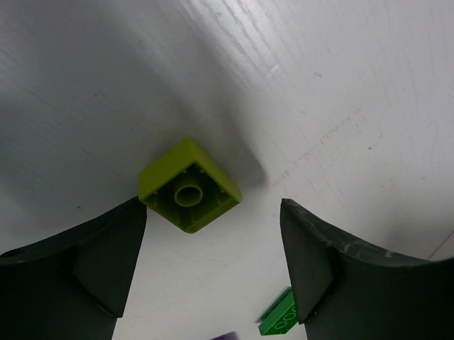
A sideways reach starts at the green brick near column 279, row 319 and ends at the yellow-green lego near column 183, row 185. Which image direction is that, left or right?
Left

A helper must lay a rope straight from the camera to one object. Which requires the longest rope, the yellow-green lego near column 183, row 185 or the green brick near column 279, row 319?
The green brick

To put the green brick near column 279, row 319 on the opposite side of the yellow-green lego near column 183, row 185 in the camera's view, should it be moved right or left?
Left

